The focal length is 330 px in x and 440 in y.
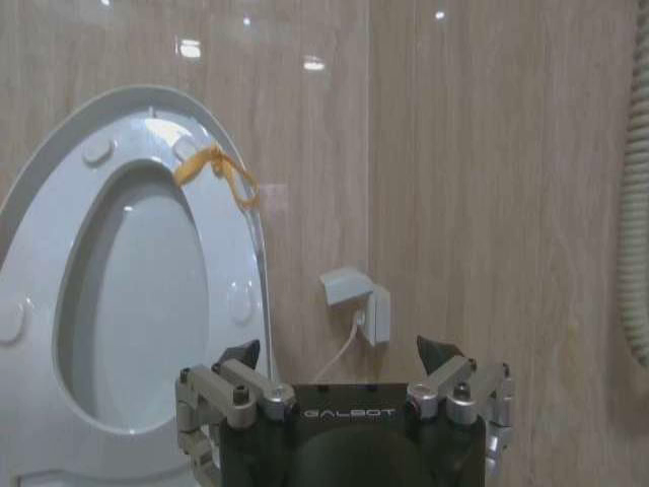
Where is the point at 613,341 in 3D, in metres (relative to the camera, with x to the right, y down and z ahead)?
(0.244, 0.063, 0.272)

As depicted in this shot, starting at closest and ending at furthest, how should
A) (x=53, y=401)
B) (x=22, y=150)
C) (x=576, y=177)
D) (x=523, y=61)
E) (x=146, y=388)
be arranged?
1. (x=576, y=177)
2. (x=523, y=61)
3. (x=53, y=401)
4. (x=146, y=388)
5. (x=22, y=150)

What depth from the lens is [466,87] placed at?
0.464 metres

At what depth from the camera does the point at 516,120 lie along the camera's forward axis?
37.5 cm

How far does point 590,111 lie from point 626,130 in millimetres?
37

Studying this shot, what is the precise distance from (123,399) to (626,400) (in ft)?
1.965

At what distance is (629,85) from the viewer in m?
0.263

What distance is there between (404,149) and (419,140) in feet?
0.203

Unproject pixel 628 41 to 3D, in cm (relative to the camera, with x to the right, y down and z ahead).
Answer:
(24.8, -12.4, 26.5)

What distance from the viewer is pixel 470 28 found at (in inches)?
18.05

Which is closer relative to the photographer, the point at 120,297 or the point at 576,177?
the point at 576,177

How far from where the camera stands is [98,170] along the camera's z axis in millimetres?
490

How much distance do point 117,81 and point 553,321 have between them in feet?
2.854

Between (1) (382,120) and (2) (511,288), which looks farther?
(1) (382,120)

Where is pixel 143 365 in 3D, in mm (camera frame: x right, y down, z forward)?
(-285, 142, 502)

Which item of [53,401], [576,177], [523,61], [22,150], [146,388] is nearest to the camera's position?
[576,177]

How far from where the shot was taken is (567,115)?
31.4cm

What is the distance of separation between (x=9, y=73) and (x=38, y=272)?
1.512 feet

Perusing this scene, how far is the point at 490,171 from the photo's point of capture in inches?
16.38

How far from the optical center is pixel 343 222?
32.64 inches

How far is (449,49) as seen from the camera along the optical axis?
506mm

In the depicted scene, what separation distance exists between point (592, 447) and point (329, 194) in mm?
631

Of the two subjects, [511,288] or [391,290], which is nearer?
[511,288]
